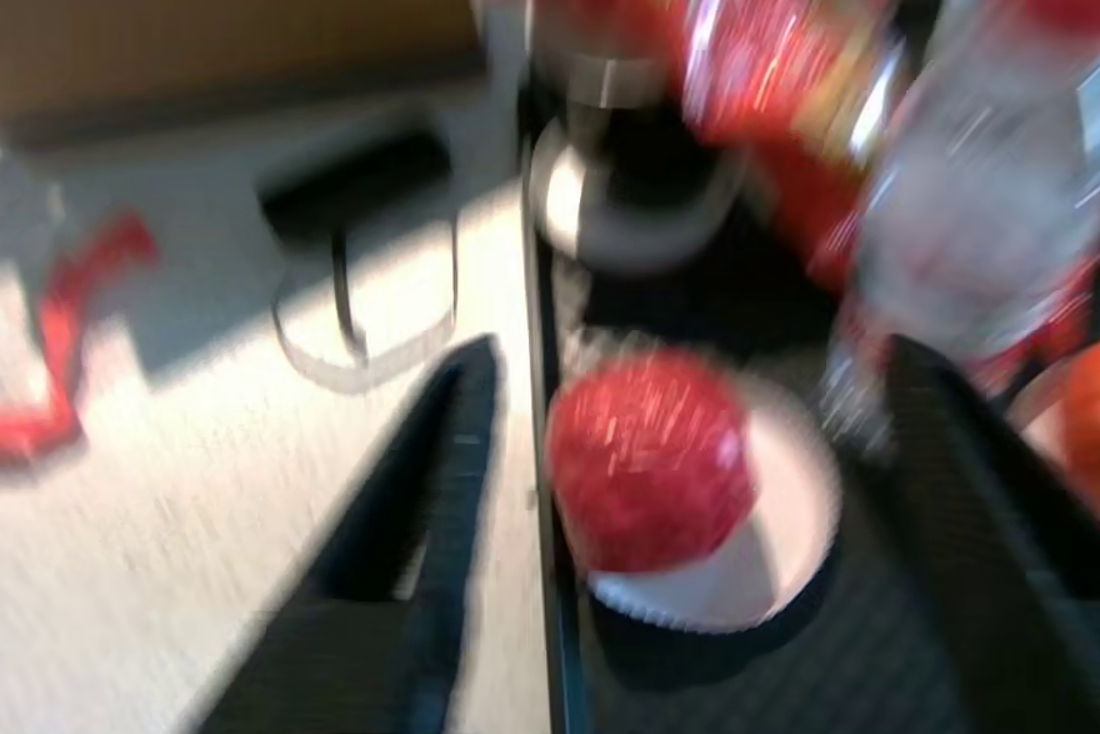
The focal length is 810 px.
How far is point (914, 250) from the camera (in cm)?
22.9
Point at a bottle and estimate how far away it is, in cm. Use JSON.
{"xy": [995, 206], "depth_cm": 20.7}
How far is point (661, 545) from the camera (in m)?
0.27
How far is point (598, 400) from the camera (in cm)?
27.7
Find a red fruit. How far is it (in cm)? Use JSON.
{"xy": [651, 478], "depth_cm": 26.4}
